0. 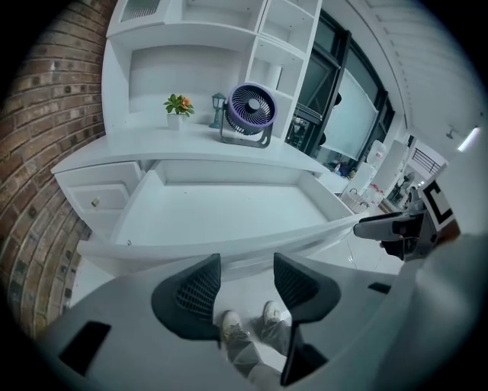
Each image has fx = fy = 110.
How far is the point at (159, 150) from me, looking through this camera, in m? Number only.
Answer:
0.220
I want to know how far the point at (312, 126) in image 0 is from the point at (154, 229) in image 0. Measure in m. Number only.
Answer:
1.891
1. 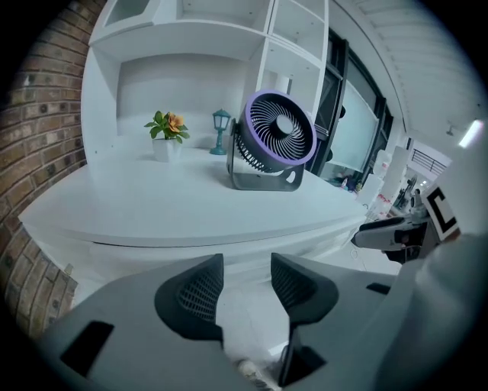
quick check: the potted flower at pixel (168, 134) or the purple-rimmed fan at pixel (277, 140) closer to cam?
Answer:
purple-rimmed fan
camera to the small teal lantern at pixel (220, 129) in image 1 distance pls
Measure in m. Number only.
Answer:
0.429
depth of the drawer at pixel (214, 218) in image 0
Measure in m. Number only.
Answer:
0.277
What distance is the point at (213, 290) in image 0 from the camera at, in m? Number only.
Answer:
0.087
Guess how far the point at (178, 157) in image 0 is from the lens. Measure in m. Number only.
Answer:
0.228
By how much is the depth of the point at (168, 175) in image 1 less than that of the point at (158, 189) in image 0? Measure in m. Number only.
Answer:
0.048
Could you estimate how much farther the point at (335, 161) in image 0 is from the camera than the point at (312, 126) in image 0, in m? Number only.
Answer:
0.650
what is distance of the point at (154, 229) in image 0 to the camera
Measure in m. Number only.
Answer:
0.209
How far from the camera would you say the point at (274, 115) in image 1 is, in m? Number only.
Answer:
0.188
